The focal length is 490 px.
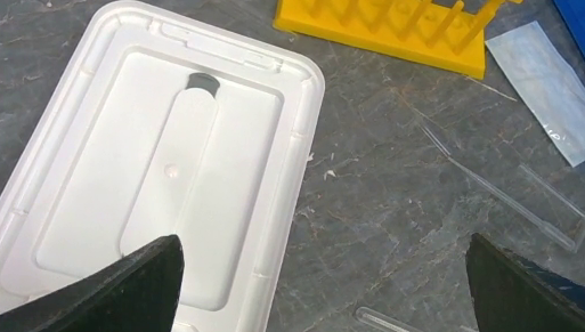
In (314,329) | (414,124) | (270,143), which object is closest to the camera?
(314,329)

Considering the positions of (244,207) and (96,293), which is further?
(244,207)

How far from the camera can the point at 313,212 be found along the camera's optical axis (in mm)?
442

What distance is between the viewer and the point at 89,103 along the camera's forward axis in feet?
1.441

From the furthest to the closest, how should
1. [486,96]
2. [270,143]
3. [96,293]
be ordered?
[486,96]
[270,143]
[96,293]

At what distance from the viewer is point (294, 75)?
0.482 metres

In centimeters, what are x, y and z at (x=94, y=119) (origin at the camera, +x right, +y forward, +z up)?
(-16.8, 43.5, 3.9)

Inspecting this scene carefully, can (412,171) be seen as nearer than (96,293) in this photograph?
No

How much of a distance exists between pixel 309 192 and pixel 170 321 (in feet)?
1.038

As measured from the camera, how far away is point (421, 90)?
51.8cm

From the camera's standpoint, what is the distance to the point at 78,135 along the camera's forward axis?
427mm

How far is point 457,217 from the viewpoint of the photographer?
467mm

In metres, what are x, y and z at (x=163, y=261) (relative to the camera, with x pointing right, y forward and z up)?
(-0.034, 0.133, -0.026)

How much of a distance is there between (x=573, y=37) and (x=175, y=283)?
624 millimetres

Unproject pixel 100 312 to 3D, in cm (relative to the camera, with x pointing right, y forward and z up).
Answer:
(-3.7, 9.7, -2.8)

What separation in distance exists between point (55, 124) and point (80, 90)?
3.8 cm

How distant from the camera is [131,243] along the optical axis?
40.1cm

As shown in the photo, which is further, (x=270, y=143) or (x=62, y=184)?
(x=270, y=143)

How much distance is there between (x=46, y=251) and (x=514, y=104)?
0.479 metres

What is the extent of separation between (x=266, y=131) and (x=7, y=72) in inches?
8.87

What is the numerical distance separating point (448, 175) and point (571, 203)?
0.143 meters

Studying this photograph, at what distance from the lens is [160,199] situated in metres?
0.419

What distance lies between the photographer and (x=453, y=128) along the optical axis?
50.6 cm
